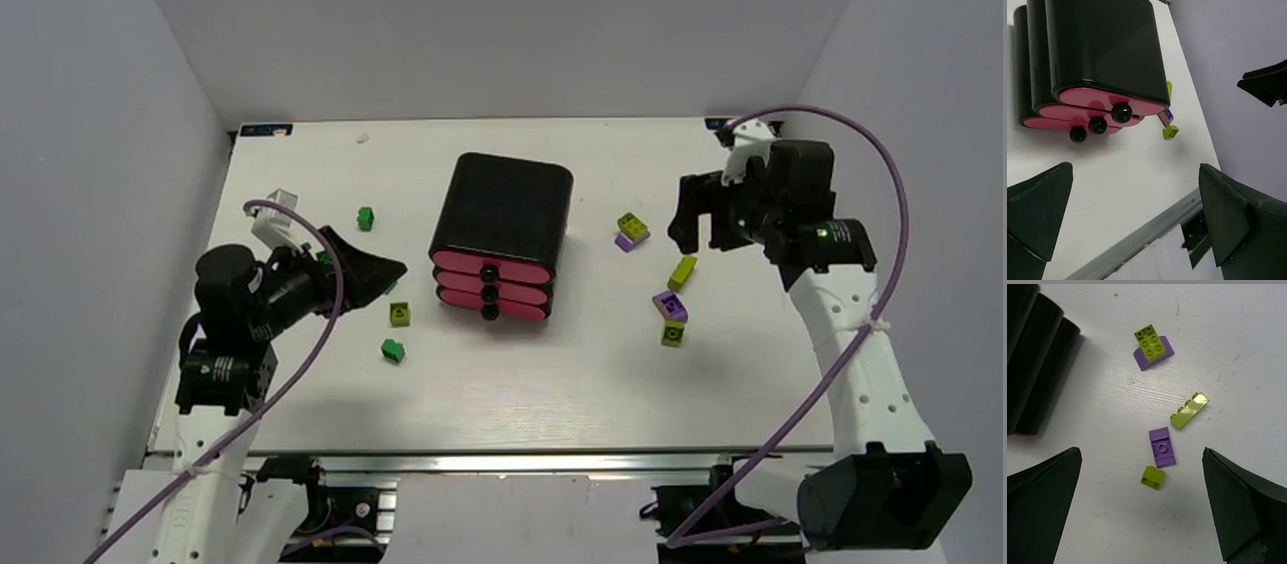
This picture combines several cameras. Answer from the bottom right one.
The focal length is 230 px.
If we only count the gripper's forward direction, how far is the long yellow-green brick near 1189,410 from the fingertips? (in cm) Around 15.9 centimeters to go.
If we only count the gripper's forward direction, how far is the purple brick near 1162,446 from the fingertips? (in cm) Around 12.4 centimeters to go.
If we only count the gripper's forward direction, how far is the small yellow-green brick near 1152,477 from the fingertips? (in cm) Around 8.0 centimeters to go.
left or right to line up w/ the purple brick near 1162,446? Right.
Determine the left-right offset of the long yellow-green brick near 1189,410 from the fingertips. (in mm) Close to 63 millimeters right.
